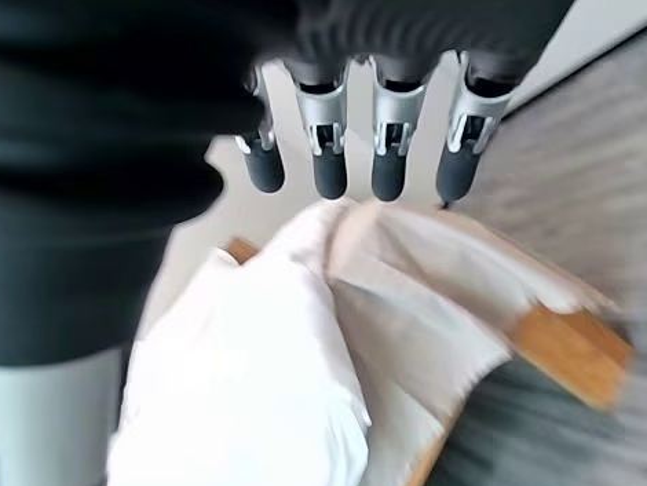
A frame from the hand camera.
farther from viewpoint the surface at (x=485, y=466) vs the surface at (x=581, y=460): The surface at (x=485, y=466).
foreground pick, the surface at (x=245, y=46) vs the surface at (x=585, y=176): The surface at (x=245, y=46).
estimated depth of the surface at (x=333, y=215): 735mm.
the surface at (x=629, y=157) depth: 1044mm.
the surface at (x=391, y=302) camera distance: 616mm.
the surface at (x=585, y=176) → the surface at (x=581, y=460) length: 749mm.
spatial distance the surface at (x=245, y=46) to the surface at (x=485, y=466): 950mm.
